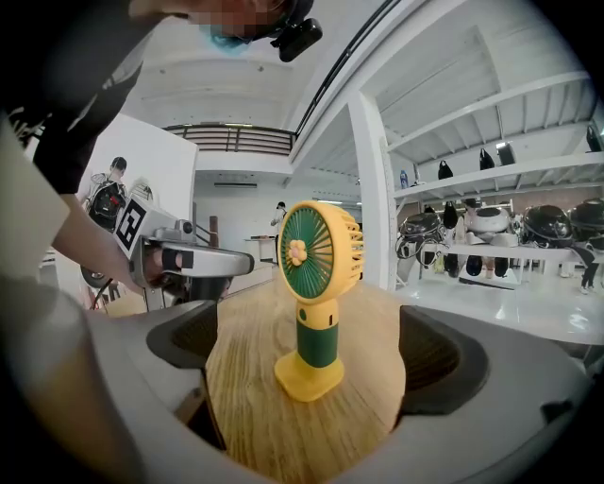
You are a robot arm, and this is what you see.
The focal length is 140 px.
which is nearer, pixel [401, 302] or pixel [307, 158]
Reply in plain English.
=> Should be pixel [401, 302].
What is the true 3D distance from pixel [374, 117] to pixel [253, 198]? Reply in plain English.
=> My estimate is 376.8 cm.
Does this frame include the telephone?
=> no
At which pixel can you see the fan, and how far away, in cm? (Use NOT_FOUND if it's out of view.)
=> [316, 331], 9.7 cm
